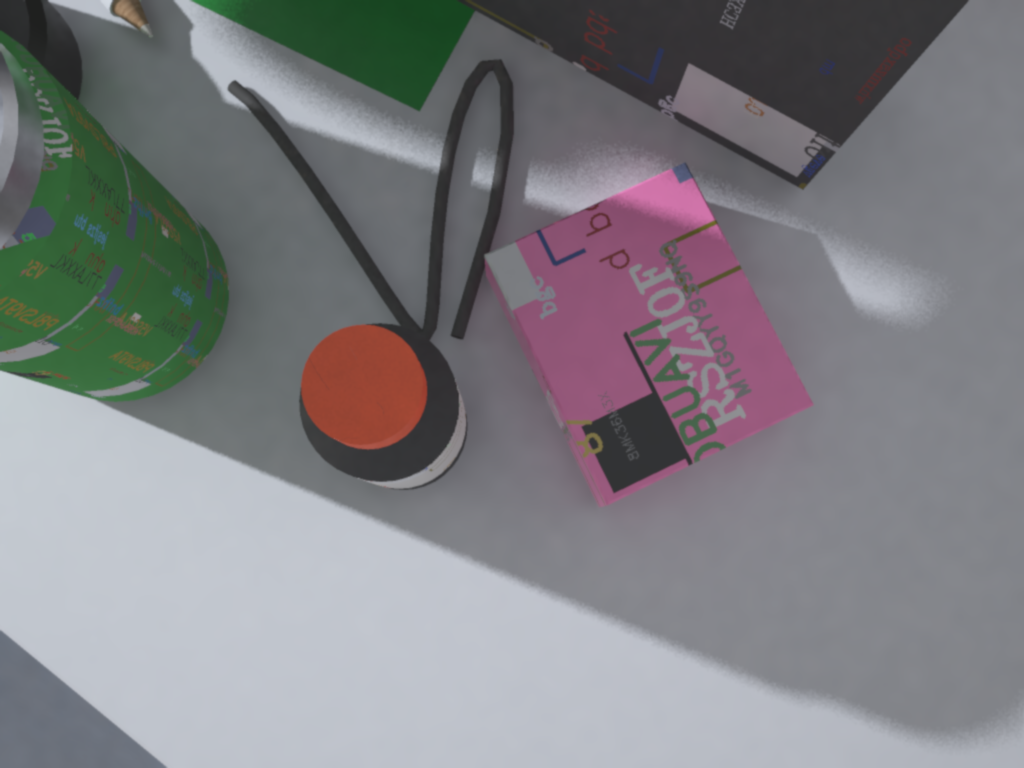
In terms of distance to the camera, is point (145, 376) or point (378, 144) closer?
point (145, 376)

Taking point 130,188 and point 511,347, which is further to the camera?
point 511,347

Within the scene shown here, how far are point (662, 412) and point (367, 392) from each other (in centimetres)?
11.1

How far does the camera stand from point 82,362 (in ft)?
0.885

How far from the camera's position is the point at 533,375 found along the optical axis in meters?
0.338

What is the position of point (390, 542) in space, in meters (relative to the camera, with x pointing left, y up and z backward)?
(0.042, -0.054, -0.329)

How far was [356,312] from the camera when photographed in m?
0.341

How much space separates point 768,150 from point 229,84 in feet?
0.640

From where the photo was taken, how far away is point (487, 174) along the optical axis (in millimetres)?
349

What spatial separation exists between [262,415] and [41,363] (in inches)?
3.44

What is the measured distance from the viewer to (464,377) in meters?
0.337

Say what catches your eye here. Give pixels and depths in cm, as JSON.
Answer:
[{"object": "bottle", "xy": [383, 406], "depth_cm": 23.5}]

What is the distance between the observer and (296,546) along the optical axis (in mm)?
328

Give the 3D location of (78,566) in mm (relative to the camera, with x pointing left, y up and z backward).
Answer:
(148, -62, -327)

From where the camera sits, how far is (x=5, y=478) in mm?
331

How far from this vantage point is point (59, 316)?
236mm

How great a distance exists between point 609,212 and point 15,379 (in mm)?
215

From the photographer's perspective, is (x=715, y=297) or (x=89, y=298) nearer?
(x=89, y=298)
